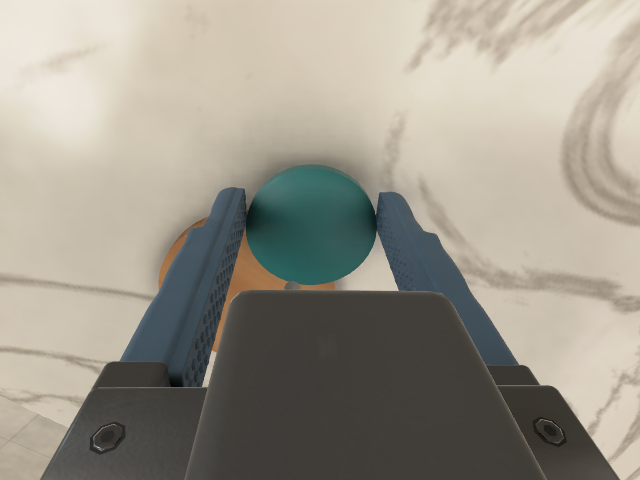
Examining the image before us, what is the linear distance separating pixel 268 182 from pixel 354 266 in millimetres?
57

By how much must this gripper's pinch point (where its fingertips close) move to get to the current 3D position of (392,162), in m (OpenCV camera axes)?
(0.040, -0.024, 0.019)

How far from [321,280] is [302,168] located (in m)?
0.056

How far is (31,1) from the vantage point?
147mm

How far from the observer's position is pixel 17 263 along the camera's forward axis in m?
0.206

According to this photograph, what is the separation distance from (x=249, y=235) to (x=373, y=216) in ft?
0.185

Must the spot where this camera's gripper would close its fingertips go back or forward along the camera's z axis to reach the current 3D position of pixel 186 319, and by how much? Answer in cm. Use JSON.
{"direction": "back", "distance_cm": 7.8}

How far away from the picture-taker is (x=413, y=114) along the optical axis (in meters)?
0.175

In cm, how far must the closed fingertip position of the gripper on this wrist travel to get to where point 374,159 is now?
4.4

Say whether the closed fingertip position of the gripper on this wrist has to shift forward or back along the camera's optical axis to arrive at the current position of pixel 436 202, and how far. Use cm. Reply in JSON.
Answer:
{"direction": "forward", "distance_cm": 3.1}

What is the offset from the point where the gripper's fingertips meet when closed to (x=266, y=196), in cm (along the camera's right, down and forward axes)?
(-1.9, -0.3, -1.2)

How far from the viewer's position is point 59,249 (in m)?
0.202

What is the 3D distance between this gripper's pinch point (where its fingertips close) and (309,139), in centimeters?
3.5

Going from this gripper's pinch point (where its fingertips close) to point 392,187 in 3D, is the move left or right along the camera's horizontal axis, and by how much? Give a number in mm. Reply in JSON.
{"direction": "right", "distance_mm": 42}

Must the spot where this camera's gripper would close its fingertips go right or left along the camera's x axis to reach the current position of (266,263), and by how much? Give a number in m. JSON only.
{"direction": "left", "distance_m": 0.021}

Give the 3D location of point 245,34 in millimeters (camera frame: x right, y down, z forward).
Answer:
(-32, -87, 156)

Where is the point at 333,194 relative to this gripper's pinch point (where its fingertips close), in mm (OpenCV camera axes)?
(9, -4, -12)

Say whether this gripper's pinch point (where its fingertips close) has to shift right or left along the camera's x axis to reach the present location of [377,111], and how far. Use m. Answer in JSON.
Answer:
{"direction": "right", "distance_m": 0.031}

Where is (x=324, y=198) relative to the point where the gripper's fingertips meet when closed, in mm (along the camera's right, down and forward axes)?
(6, -2, -11)

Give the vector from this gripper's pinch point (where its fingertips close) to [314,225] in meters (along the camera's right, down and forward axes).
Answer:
(0.001, 0.009, -0.005)
